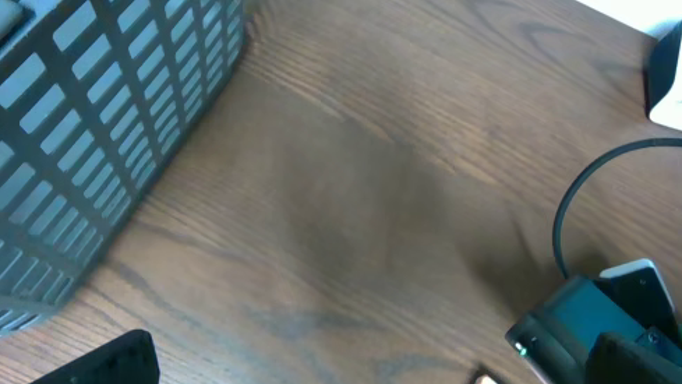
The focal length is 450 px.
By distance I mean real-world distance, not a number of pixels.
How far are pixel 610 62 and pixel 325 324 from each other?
501 mm

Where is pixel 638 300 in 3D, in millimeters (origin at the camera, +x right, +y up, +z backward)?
(221, -81, -321)

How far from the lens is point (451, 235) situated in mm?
453

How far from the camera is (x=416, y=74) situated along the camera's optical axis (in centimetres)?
52.5

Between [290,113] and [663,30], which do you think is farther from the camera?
[663,30]

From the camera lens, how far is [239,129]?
0.47 metres

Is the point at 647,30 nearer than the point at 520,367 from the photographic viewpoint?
No

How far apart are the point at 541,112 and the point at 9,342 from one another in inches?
22.41

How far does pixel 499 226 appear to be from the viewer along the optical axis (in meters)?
0.46

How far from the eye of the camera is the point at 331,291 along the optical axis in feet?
1.37

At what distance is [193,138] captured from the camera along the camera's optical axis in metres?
0.46

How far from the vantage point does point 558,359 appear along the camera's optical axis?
255mm

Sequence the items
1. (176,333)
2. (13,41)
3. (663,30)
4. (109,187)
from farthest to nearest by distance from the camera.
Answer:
(663,30)
(176,333)
(109,187)
(13,41)

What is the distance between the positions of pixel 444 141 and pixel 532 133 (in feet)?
0.36

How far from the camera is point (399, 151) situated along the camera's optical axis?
1.584 ft

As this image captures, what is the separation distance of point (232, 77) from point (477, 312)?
1.141ft

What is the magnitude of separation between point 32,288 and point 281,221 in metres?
0.20

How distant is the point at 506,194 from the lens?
1.574 ft

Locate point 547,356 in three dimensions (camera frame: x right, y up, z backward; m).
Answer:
(0.123, -0.098, -0.260)

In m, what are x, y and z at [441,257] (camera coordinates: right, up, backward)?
(0.100, -0.065, -0.443)

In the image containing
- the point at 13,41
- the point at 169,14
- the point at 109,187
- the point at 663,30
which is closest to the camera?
the point at 13,41

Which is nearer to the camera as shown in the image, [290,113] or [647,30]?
[290,113]

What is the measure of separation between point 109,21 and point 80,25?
2.1cm
